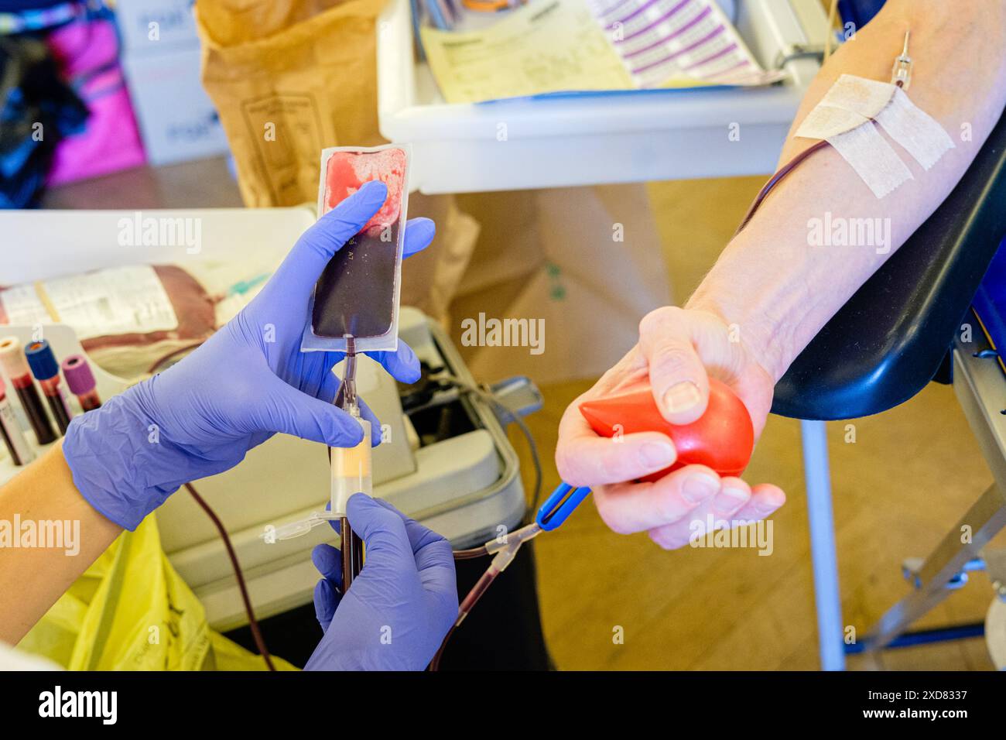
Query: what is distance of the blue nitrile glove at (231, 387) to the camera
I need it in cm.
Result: 74.1 centimeters
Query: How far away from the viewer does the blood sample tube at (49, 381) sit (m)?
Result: 0.797 meters
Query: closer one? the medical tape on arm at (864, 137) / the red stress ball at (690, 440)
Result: the red stress ball
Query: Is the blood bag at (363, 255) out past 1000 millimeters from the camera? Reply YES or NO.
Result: NO
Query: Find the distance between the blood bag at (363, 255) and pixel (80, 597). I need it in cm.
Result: 28.1 centimeters
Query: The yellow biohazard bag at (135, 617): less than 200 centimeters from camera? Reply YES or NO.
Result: YES
